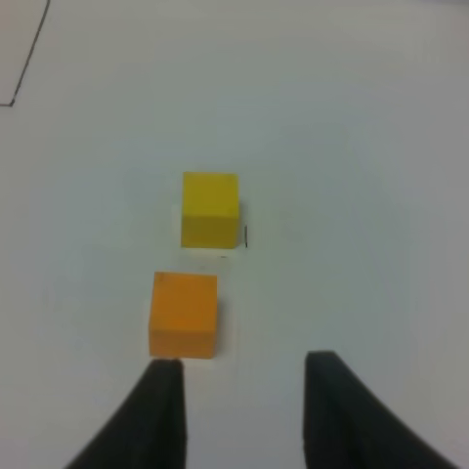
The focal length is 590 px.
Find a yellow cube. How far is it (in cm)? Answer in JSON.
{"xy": [209, 192], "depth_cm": 42.6}
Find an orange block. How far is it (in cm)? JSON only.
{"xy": [183, 318], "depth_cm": 36.1}
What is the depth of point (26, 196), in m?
0.459
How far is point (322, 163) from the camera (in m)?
0.513
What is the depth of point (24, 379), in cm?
36.9
